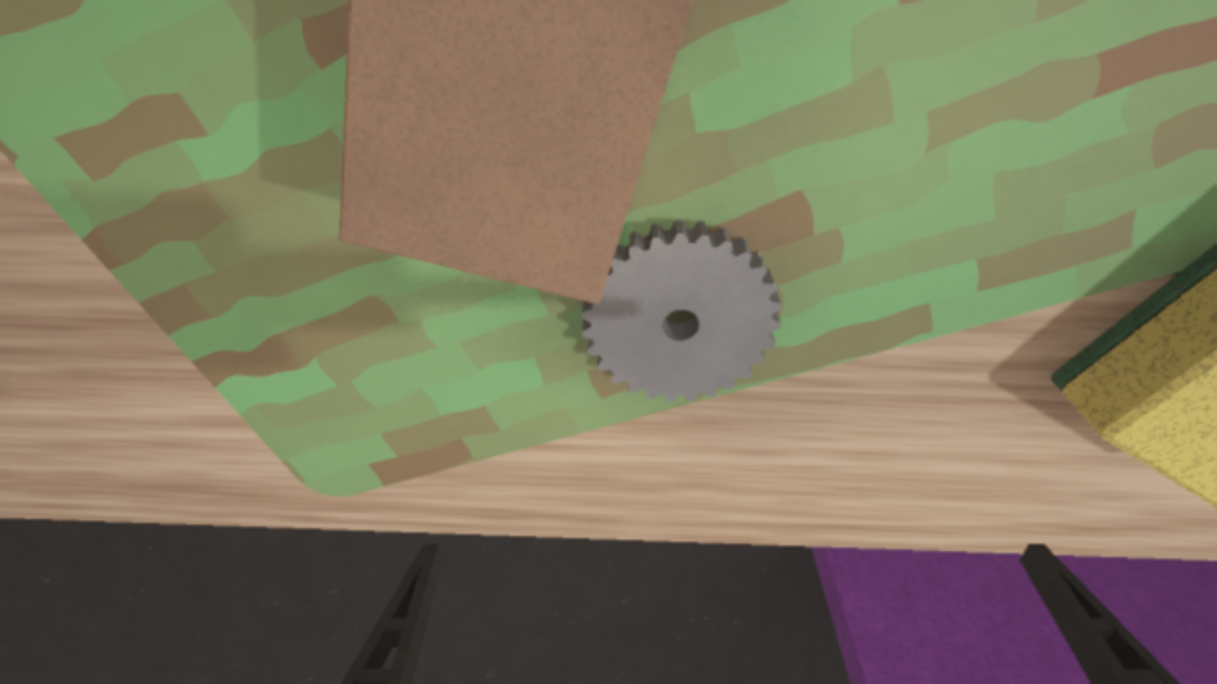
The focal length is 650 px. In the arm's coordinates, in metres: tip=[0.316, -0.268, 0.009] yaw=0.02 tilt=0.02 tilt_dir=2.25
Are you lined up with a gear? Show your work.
Gear: pixel (696, 285)
Spot straight below the gripper: (688, 295)
Offset right in the picture ≈ 0.001 m
Offset up in the picture ≈ 0.009 m
Picture right, in the arm's axes = (cos(yaw), sin(yaw)) = (cos(0.02), sin(0.02)) = (1.000, 0.020)
Picture up, in the arm's axes = (-sin(yaw), cos(yaw)) = (-0.020, 1.000)
Move = offset right * picture right + offset up * picture up = 0.001 * (1.000, 0.020) + 0.009 * (-0.020, 1.000) = (0.001, 0.009) m
Goal = tip + move = (0.316, -0.268) + (0.001, 0.009) = (0.317, -0.259) m
Length of the move = sqrt(0.001^2 + 0.009^2) = 0.009 m
Lined up (within 0.02 m)? 0.009 < 0.02, so yes
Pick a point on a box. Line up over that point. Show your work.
Box: pixel (502, 132)
Spot straight below the gripper: (688, 295)
Offset right in the picture ≈ -0.045 m
Offset up in the picture ≈ 0.059 m
Picture right, in the arm's axes = (cos(yaw), sin(yaw)) = (cos(0.02), sin(0.02)) = (1.000, 0.020)
Picture up, in the arm's axes = (-sin(yaw), cos(yaw)) = (-0.020, 1.000)
Move = offset right * picture right + offset up * picture up = -0.045 * (1.000, 0.020) + 0.059 * (-0.020, 1.000) = (-0.046, 0.058) m
Goal = tip + move = (0.316, -0.268) + (-0.046, 0.058) = (0.270, -0.210) m
Length of the move = sqrt((-0.046)^2 + 0.058^2) = 0.074 m
Lined up before moving (within 0.02 m)? 0.074 >= 0.02, so no
